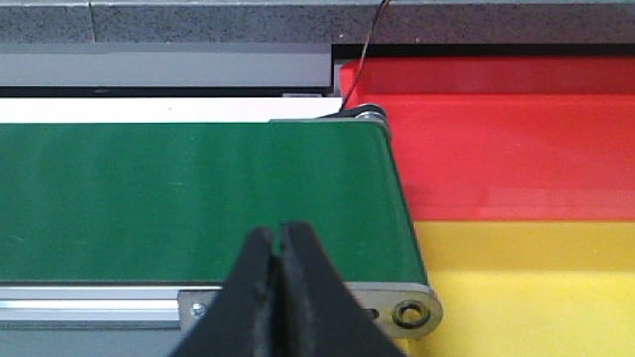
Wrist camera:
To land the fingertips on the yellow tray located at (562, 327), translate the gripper 14.9 centimetres right, 15.6 centimetres down and 17.4 centimetres forward.
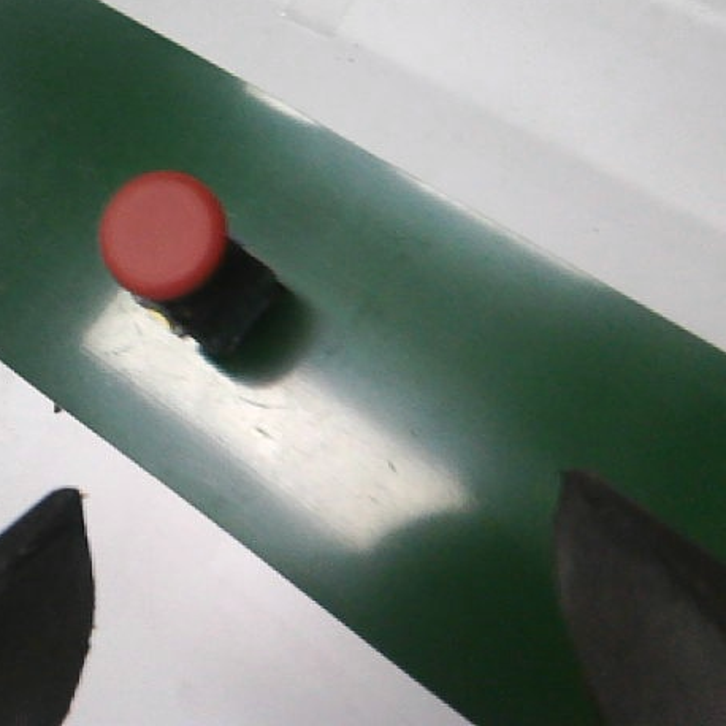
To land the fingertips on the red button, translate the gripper 4.8 centimetres left, 1.5 centimetres up and 12.1 centimetres forward.
